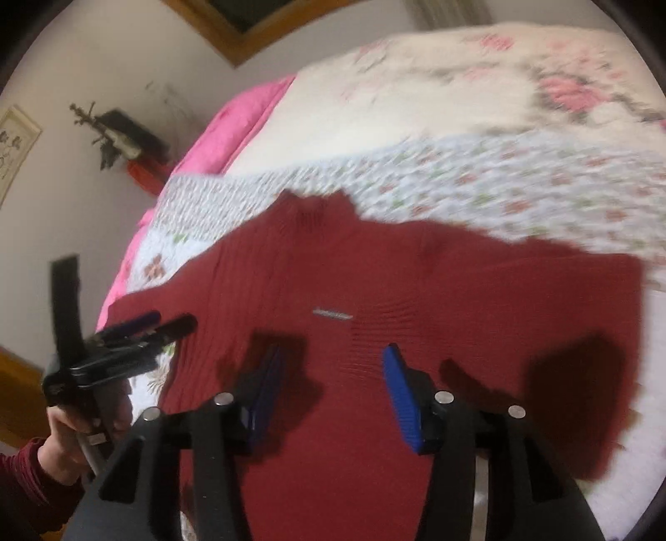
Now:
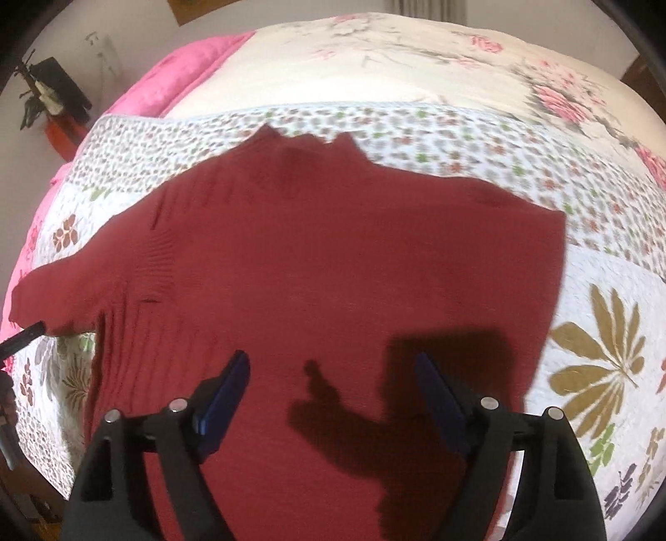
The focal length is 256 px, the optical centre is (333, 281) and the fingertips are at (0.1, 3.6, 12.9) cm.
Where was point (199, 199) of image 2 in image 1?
[245, 250]
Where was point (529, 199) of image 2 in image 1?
[484, 230]
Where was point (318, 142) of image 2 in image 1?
[320, 202]
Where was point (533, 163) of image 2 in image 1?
[501, 185]
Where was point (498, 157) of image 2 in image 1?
[463, 188]
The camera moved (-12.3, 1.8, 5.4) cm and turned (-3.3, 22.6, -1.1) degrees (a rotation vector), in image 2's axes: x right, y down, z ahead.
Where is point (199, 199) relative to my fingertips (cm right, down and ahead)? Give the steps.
Same point in image 1: (245, 250)
Lens distortion: too large to triangulate
Depth ≈ 23.6 cm
Right of the camera ≈ -14.3 cm
Down from the camera ≈ -8.8 cm
Offset = (right, down, depth) - fingertips = (-14.3, -8.8, 23.6) - (0.1, 3.6, 12.9) = (-14.4, -12.4, 10.7) cm
If I closed now, would that point be between the fingertips? no
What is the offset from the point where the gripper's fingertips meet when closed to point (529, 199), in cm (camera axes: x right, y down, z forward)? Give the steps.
Same point in image 1: (484, 230)
Lens distortion: too large to triangulate
Depth ≈ 16.9 cm
Right of the camera ≈ 17.5 cm
Down from the camera ≈ -7.4 cm
Offset = (right, down, depth) - fingertips = (17.5, -7.4, 16.9) - (0.1, 3.6, 12.9) = (17.4, -11.0, 4.0) cm
If I closed now, would that point be between the fingertips? no
